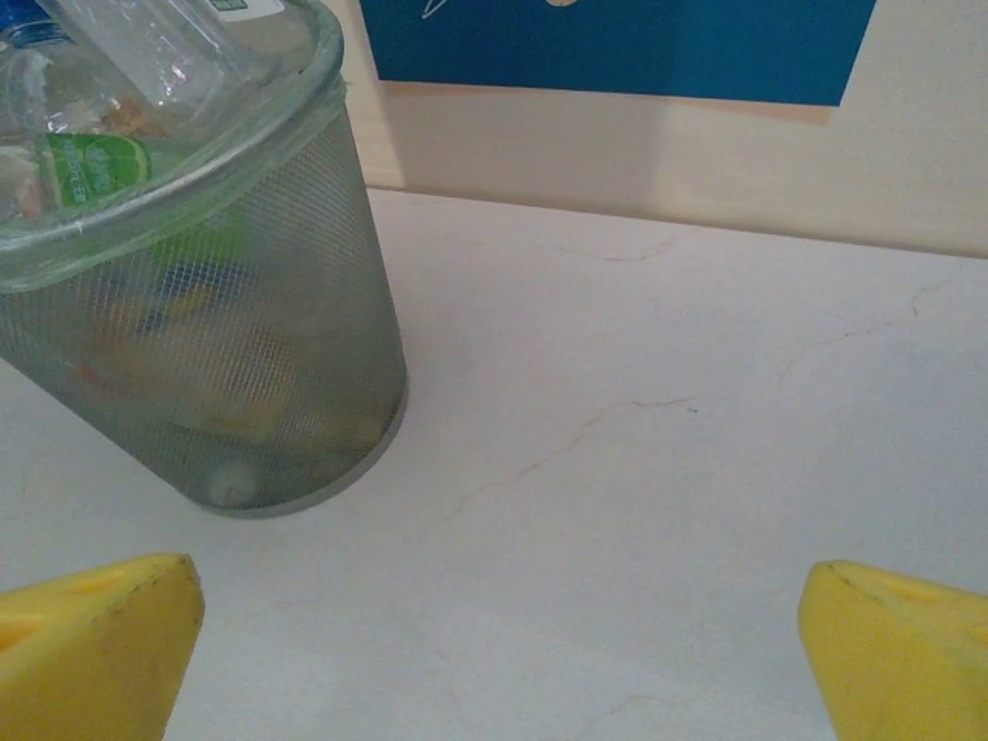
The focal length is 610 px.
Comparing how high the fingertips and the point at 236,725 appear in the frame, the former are higher.
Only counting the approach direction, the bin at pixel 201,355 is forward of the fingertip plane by 20.5 centimetres.
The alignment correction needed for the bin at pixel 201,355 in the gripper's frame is 14.9 centimetres left and 5.8 centimetres down.
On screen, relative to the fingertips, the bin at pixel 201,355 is higher.
